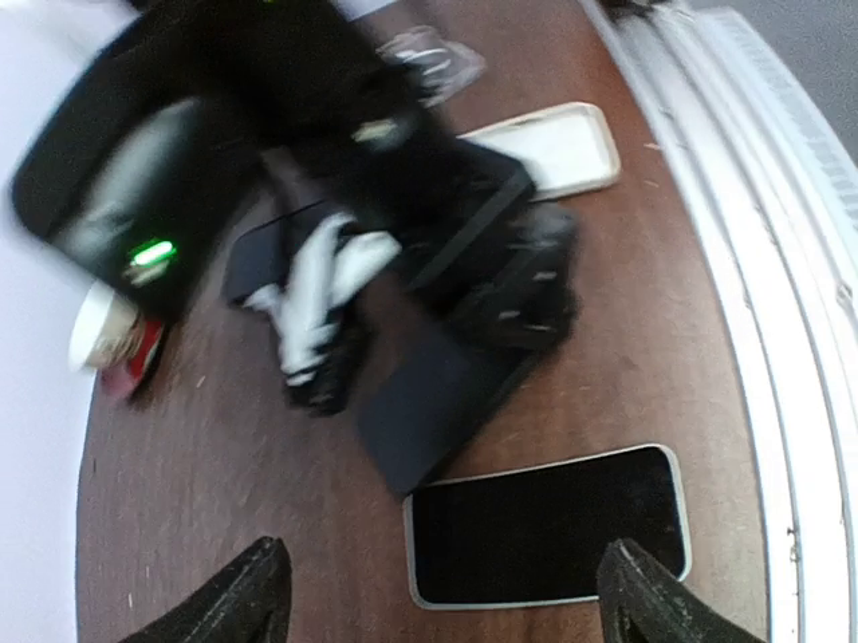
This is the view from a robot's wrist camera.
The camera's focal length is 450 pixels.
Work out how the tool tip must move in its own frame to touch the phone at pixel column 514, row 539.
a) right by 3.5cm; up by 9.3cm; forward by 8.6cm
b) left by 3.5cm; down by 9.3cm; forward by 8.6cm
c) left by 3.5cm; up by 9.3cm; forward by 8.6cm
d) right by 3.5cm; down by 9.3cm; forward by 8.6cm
d
